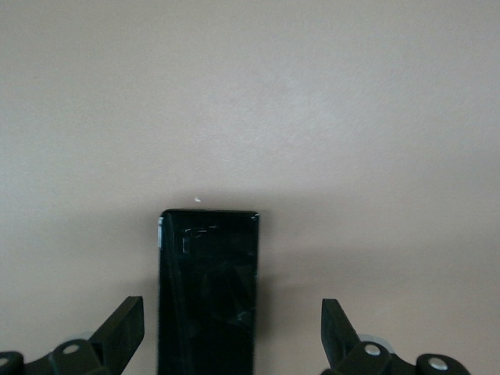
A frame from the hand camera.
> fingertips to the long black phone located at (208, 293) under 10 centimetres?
yes
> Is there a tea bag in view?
no
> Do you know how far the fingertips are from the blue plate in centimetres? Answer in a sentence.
There isn't a blue plate in this view.
